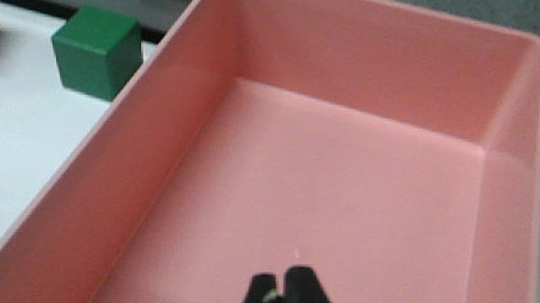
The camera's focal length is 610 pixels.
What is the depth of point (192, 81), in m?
0.426
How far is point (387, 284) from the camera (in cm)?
38.1
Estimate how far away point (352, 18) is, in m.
0.436
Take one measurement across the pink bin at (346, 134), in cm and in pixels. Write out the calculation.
Real size ~ 24.7 cm
Edges: (33, 202), (539, 227)
Apparent size = sqrt((539 - 33)**2 + (227 - 202)**2) = 507 px
